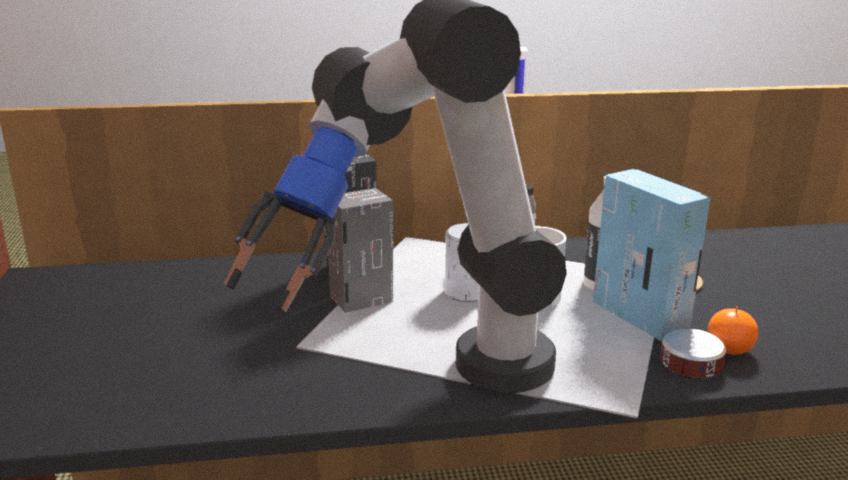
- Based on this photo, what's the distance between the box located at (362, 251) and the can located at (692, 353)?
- 500 mm
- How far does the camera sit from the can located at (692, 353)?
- 1097 mm
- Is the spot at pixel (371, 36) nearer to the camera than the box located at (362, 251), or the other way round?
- the box located at (362, 251)
